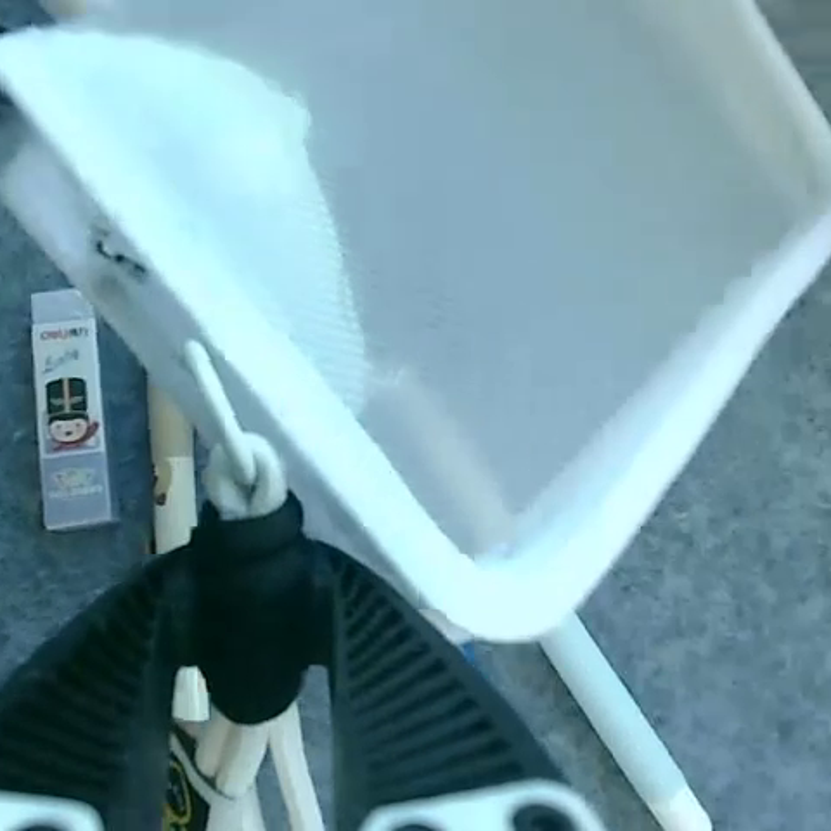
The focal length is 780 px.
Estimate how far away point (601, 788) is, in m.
0.20
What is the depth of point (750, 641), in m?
0.21
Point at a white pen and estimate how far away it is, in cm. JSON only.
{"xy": [611, 714], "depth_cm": 19.4}
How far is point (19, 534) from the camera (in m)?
0.20
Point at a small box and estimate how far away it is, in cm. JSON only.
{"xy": [71, 433], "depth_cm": 19.7}
